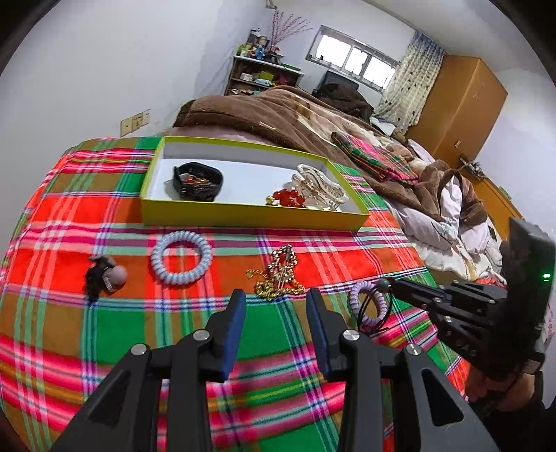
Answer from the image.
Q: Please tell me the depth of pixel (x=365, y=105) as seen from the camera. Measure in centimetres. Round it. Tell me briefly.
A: The camera sees pixel (x=365, y=105) at a depth of 188 centimetres.
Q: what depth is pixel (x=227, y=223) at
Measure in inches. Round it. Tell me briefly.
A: From where the picture was taken, pixel (x=227, y=223) is about 8 inches away.
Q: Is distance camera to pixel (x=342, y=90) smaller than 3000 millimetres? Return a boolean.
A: true
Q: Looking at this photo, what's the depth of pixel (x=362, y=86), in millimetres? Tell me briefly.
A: From where the picture was taken, pixel (x=362, y=86) is about 1896 millimetres away.
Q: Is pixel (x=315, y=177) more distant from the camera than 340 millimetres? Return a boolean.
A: false
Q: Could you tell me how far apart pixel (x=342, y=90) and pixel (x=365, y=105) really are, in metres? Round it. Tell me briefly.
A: The distance of pixel (x=342, y=90) from pixel (x=365, y=105) is about 0.33 metres.
